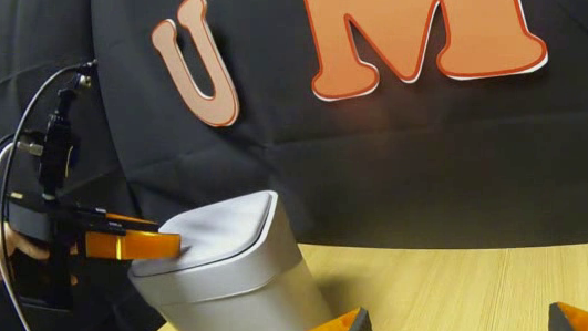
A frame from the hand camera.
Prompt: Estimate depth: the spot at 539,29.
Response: About 37.2cm.

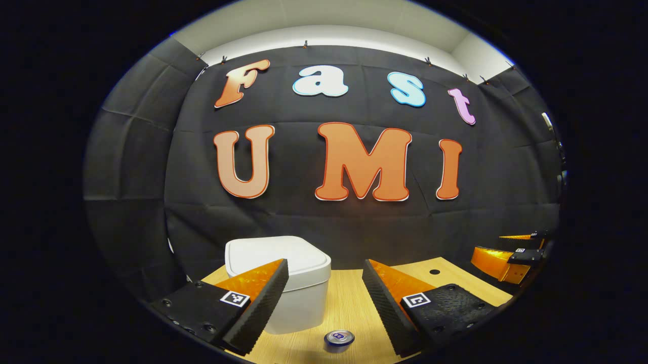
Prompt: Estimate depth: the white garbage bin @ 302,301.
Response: About 26.3cm.

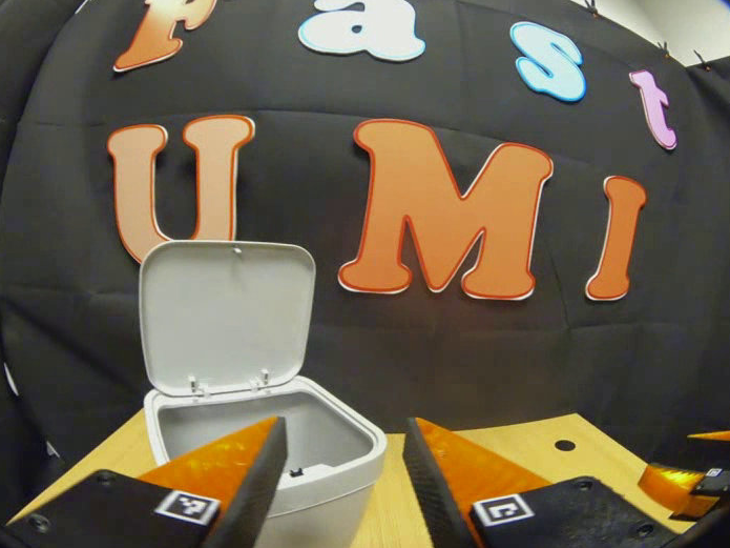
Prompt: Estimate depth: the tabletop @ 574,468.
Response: About 52.7cm.

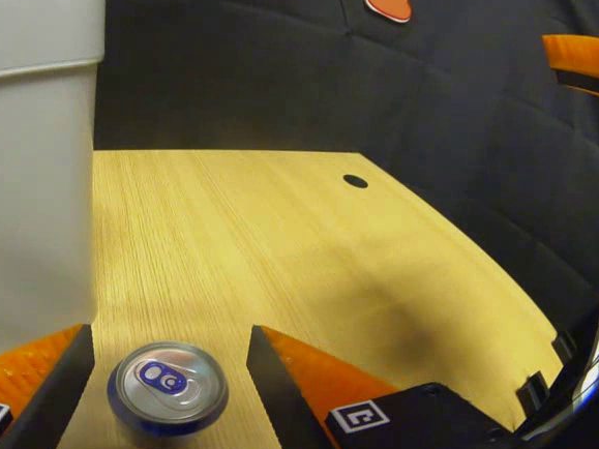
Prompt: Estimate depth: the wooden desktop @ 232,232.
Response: About 45.3cm.

